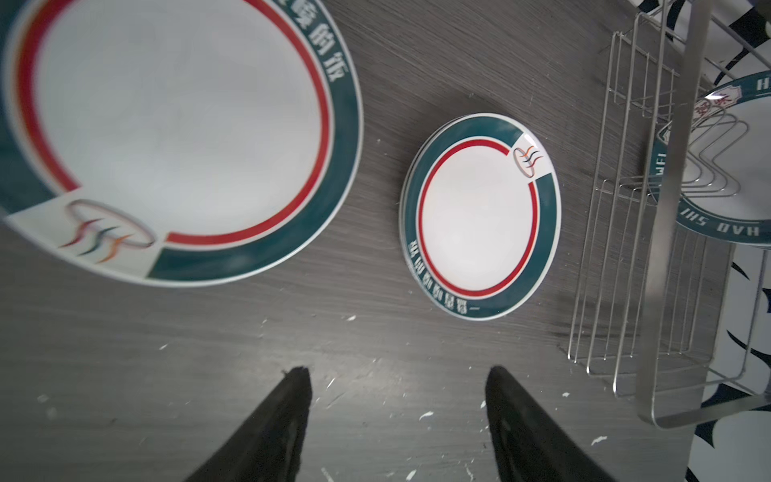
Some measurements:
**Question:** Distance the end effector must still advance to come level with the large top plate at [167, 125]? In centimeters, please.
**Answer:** Looks like 11.8 centimeters.

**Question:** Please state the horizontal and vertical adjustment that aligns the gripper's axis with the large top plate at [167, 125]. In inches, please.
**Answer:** You'd move 5.6 inches left and 2.6 inches up.

